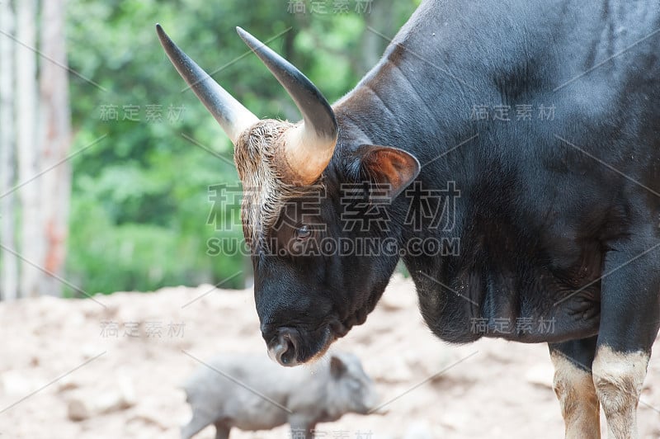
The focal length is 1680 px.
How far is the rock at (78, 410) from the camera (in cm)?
1254.7
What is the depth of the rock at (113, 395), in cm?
1268.7
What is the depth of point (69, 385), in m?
13.273
